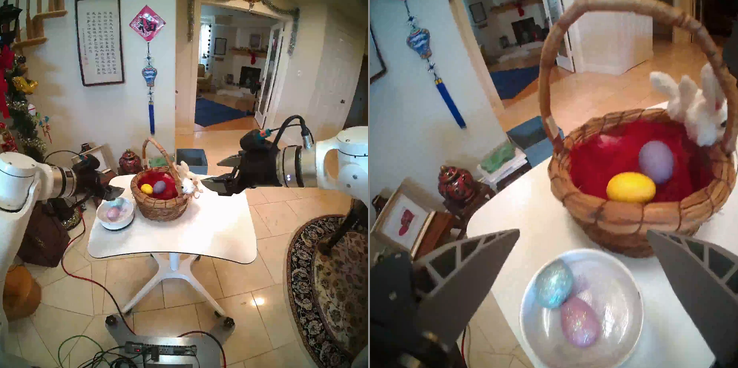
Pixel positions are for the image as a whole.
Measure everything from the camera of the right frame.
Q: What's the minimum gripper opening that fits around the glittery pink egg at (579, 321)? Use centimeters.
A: 5.1 centimetres
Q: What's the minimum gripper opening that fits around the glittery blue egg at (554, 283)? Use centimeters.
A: 5.2 centimetres
